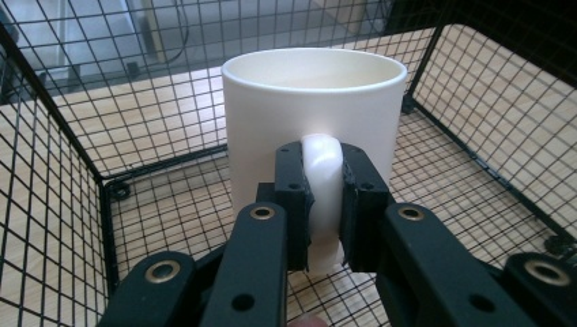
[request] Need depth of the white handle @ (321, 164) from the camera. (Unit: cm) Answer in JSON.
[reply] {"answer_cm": 8.8}
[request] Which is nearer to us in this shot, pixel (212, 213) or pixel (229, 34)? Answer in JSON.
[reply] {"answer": "pixel (212, 213)"}
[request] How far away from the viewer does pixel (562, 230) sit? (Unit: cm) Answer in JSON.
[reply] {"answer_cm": 23.8}
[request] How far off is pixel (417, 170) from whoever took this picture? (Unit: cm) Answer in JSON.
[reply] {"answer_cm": 27.4}
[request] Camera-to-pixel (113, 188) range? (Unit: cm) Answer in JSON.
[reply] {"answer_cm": 23.1}
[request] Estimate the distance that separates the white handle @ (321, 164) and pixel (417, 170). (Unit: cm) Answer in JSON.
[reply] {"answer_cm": 21.6}
